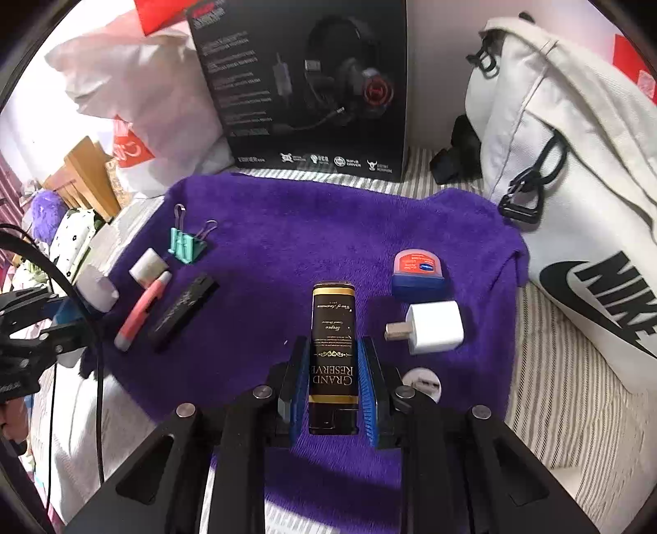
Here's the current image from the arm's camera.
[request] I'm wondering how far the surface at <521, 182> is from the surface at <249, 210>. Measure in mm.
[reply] 222 millimetres.
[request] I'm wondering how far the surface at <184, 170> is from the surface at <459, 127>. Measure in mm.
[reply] 342 millimetres.
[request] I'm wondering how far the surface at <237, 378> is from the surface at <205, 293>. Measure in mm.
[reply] 72 millimetres.
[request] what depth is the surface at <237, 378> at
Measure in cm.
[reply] 15.1 centimetres.
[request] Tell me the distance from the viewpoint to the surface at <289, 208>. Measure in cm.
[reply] 21.1 centimetres.
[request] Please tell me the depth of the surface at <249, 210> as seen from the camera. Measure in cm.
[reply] 22.5 centimetres.
